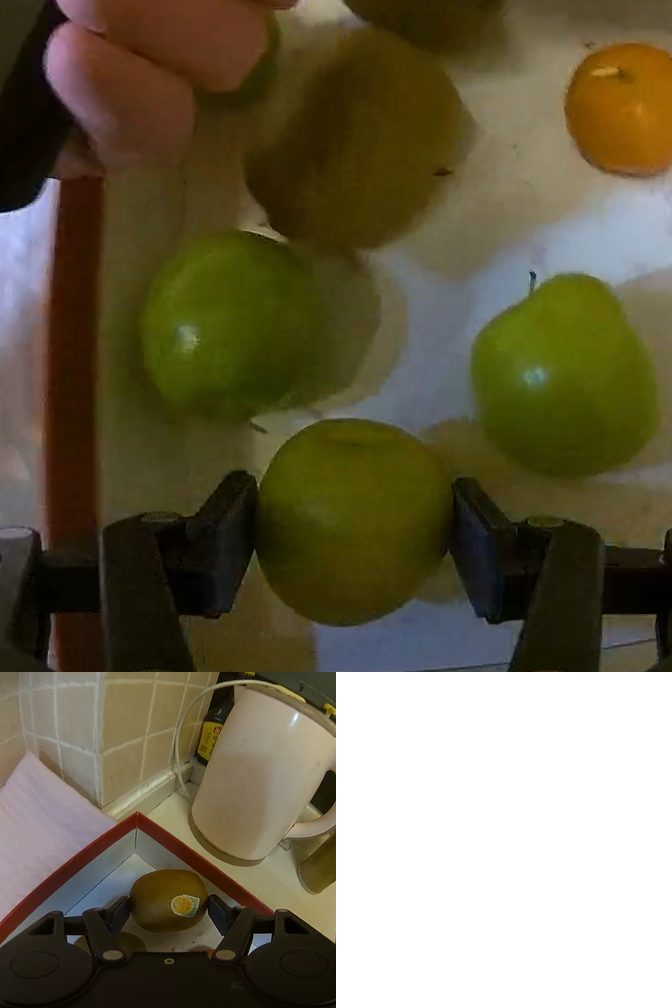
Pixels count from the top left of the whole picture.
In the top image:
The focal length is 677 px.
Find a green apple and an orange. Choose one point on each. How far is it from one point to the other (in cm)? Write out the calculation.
Green apple: pixel (352, 518), depth ≈ 11.8 cm
Orange: pixel (630, 106), depth ≈ 17.3 cm
Difference across the image ≈ 12.5 cm
Depth difference = 17.3 - 11.8 = 5.5 cm
Total distance = √(difference across the image² + depth difference²) = √(12.5² + 5.5²) = 13.7 cm
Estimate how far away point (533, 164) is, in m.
0.208
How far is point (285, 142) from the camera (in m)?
0.185
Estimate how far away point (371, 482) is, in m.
0.121
